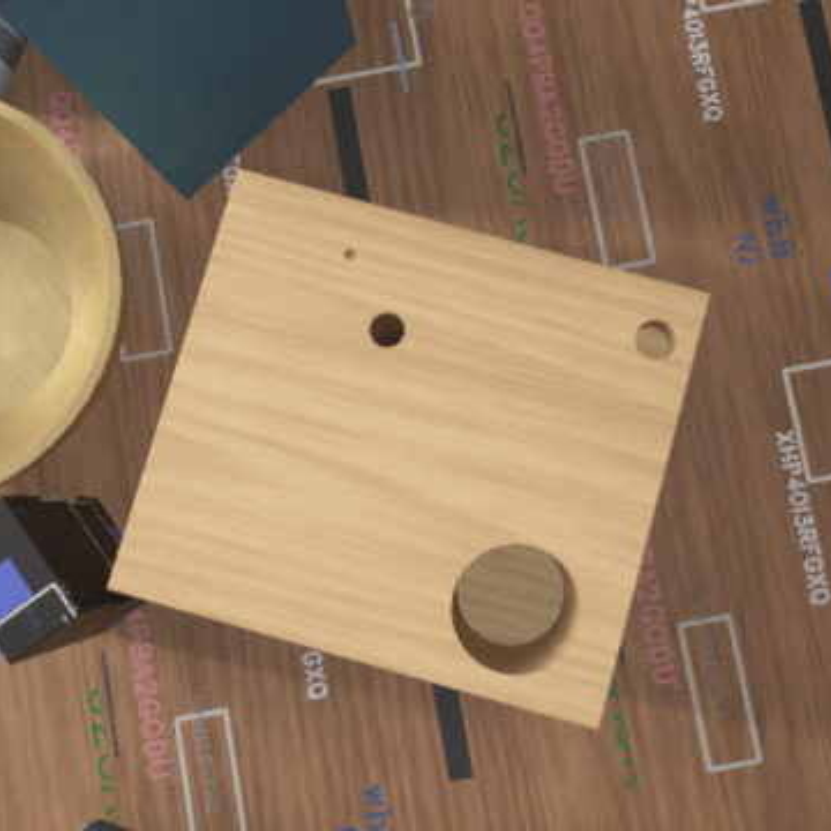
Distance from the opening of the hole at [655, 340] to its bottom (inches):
0.5
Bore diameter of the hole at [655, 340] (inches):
0.6
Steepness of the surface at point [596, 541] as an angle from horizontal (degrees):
0
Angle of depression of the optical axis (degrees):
83
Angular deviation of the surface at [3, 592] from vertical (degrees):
90
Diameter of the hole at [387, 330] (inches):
0.5
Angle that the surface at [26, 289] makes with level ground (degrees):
0
